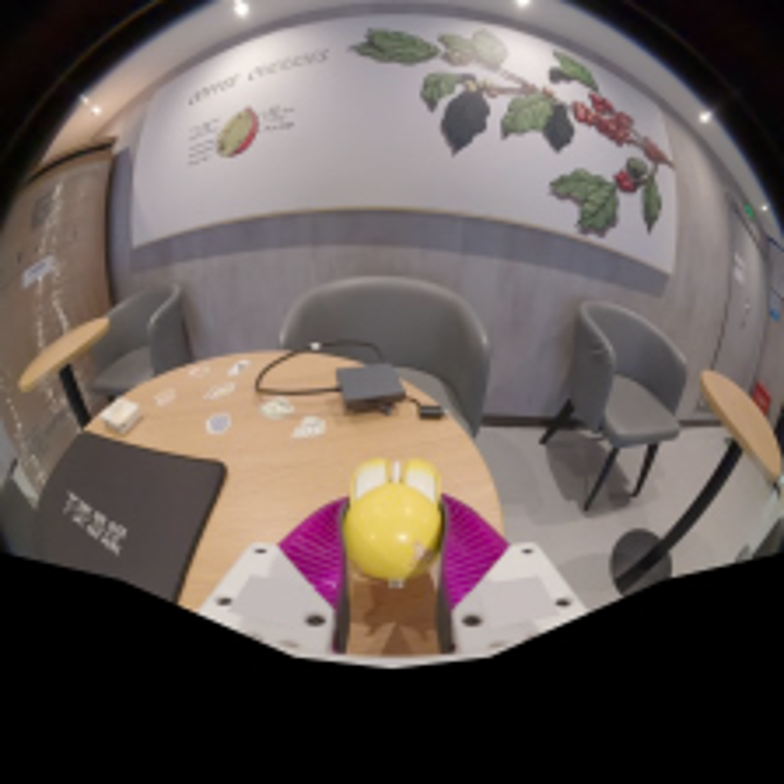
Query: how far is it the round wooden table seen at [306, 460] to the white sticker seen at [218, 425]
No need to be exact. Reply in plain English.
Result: Roughly 5 in in a straight line.
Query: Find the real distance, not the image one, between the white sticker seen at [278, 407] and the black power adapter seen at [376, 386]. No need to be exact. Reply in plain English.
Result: Roughly 5 in.
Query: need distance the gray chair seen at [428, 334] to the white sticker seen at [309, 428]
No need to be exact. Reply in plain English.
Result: The distance is about 33 in.
